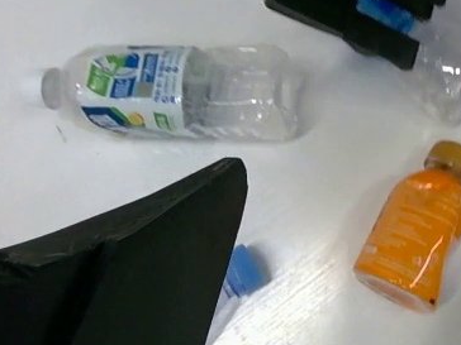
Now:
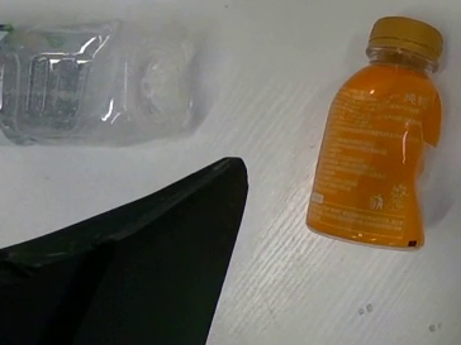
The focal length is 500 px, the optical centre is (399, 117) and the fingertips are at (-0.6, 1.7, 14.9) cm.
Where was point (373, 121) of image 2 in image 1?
[426, 204]
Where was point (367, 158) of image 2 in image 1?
[417, 228]
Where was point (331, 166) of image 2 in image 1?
[387, 228]
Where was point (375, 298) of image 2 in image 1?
out of view
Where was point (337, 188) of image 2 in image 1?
[389, 244]
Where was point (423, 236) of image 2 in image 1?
[436, 306]
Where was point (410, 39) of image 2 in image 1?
[459, 158]
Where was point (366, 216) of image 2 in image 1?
[407, 269]
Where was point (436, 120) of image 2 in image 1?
out of view
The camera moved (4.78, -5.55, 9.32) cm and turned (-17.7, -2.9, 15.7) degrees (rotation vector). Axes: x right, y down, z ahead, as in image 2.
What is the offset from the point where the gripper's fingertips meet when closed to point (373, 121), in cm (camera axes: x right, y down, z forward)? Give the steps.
Match in image 1: (426, 204)
Lens distortion: small
Without the rotation = (426, 204) rotated by (17.7, 2.9, -15.7) degrees = (453, 36)
Disparity in y = 36 - 121 = -85 px
Pixels from centre = 36 - 117 = -81 px
Depth = (focal length · move down - pixels from centre · move ahead) / disparity = (500 · (-5.55) - (-81) · 9.32) / (-85) = (-2775 - (-754.92)) / (-85) = -2020.08 / (-85) = 23.8 cm
Right of the camera = (x - centre x) · depth / focal length = (373 - 399) · 23.8 / 500 = -1.2 cm
Down from the camera = (y - centre y) · depth / focal length = (121 - 117) · 23.8 / 500 = 0.2 cm
From the fingertips = (right, down, depth) - fingertips = (-1.2, 0.2, 23.8) - (-0.6, 1.7, 14.9) = (-0.6, -1.5, 8.9) cm
Would closing now pinch that exact spot? no
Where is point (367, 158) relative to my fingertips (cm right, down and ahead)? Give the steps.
Match in image 1: (417, 228)
Lens distortion: small
Without the rotation = (417, 228) rotated by (17.7, 2.9, -15.7) degrees = (450, 61)
Disparity in y = 61 - 158 = -97 px
Pixels from centre = 61 - 117 = -56 px
Depth = (focal length · move down - pixels from centre · move ahead) / disparity = (500 · (-5.55) - (-56) · 9.32) / (-97) = (-2775 - (-521.92)) / (-97) = -2253.08 / (-97) = 23.2 cm
Right of the camera = (x - centre x) · depth / focal length = (367 - 399) · 23.2 / 500 = -1.5 cm
Down from the camera = (y - centre y) · depth / focal length = (158 - 117) · 23.2 / 500 = 1.9 cm
From the fingertips = (right, down, depth) - fingertips = (-1.5, 1.9, 23.2) - (-0.6, 1.7, 14.9) = (-0.9, 0.2, 8.3) cm
Would closing now pinch that exact spot? no
